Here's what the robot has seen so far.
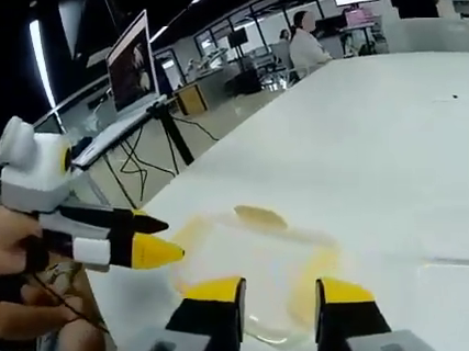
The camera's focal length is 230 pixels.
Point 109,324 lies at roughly 20.6 centimeters from the camera.
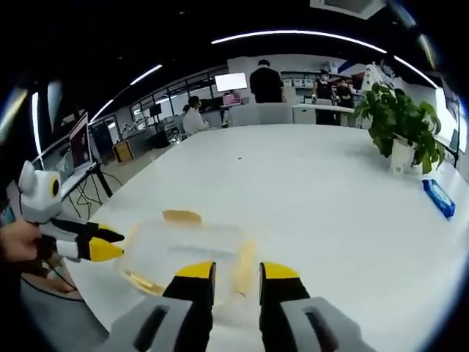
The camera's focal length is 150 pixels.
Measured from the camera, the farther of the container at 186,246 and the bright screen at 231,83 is the bright screen.
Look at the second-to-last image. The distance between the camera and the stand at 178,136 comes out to 73.4 centimeters.
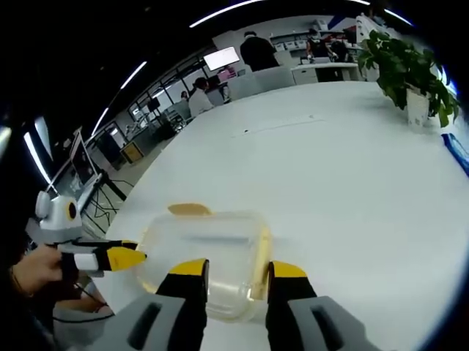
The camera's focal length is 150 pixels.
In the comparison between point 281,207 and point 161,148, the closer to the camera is point 281,207.
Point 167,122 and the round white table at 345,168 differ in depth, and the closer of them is the round white table at 345,168.
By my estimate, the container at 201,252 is 19.5 centimeters from the camera.
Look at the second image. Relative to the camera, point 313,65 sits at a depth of 265.9 centimeters.
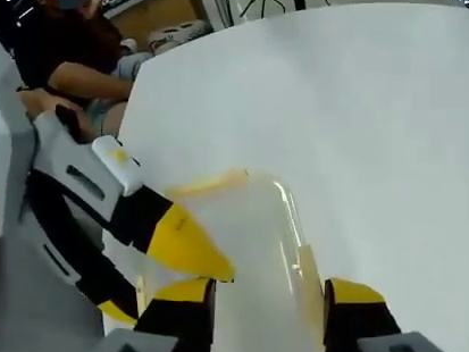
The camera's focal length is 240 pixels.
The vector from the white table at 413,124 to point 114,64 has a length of 102.8 centimeters.
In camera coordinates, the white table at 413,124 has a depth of 21.1 centimeters.
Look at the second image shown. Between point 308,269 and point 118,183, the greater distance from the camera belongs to point 118,183.
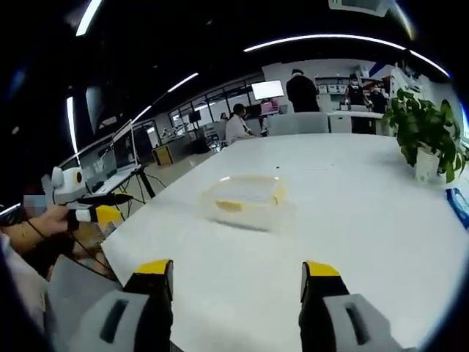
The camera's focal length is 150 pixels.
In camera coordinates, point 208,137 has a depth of 440.1 centimeters.
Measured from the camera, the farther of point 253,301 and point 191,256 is point 191,256.
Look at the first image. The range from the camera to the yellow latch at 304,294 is 16.0 centimeters.
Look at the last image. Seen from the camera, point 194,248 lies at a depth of 30.8 centimeters.
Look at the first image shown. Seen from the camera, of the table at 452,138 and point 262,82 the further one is point 262,82.
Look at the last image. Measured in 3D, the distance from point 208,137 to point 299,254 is 455.3 centimeters.
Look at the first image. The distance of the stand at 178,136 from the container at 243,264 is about 59.3 centimeters.
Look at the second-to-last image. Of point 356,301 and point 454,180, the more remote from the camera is point 454,180.
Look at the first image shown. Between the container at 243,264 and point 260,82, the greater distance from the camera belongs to point 260,82.
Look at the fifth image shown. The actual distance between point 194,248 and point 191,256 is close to 2.6 centimeters.
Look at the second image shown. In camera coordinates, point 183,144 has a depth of 90.4 centimeters.
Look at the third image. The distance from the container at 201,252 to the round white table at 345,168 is 27.1 centimeters.
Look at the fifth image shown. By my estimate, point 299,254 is 23.2 centimeters from the camera.
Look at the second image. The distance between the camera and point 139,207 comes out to 38.0 centimeters.
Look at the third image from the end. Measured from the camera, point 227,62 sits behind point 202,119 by 97.8 centimeters.
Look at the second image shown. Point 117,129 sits 395.4 centimeters from the camera.
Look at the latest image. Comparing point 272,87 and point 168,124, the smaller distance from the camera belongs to point 272,87.
